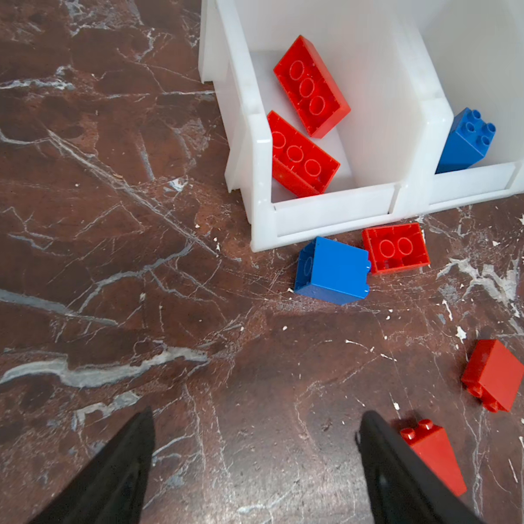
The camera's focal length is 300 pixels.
In this shot, the vertical image direction of the tall red brick located at 432,453 with respect to the tilted red brick located at 494,374 is down.
Best lateral move for the gripper to clear the tilted red brick located at 494,374: left.
